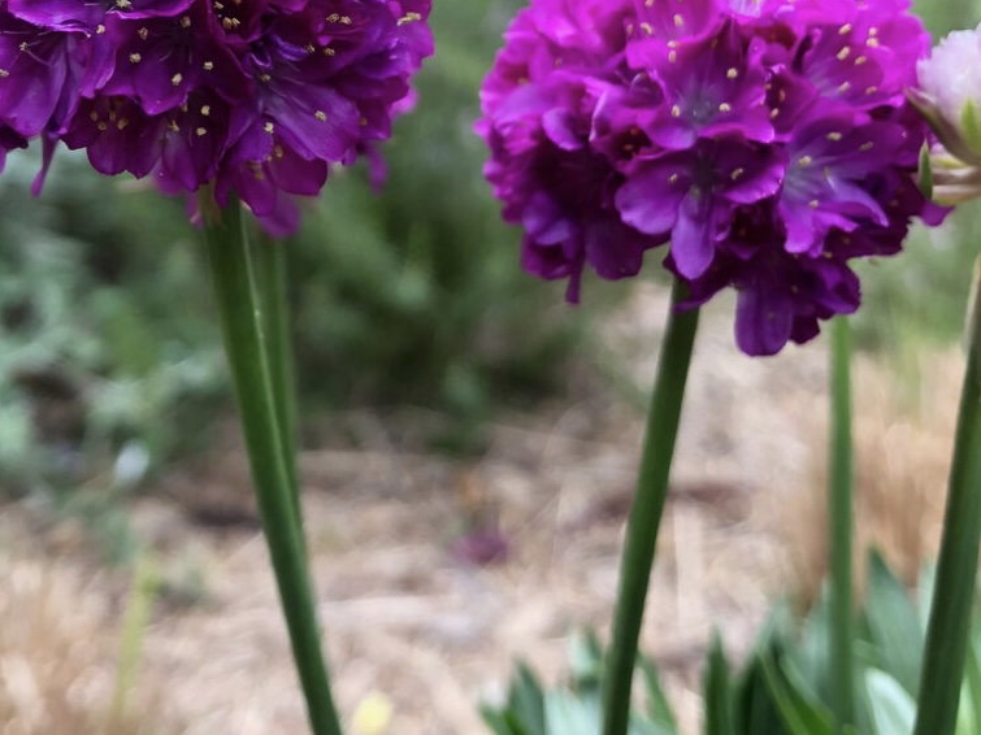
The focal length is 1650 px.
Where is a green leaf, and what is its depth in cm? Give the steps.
Position in the image: (893, 625)
Edge pixels: (873, 551), (912, 694)
Apparent size = sqrt((912 - 873)^2 + (694 - 551)^2) = 148 px
Physical size: about 2.2 cm
Distance = focal length * physical size / apparent size = 1650 * 2.2 / 148 = 24.5 cm
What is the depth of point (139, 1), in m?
0.166
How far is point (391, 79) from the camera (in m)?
0.177
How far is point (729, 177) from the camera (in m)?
0.179
